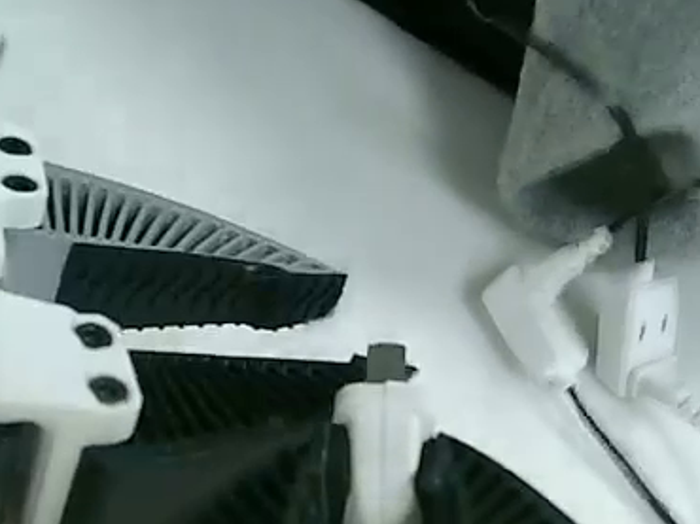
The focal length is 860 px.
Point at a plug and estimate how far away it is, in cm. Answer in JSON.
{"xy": [521, 299], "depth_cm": 37.6}
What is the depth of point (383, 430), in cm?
13.5
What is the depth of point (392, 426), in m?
0.14
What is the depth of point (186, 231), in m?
0.16
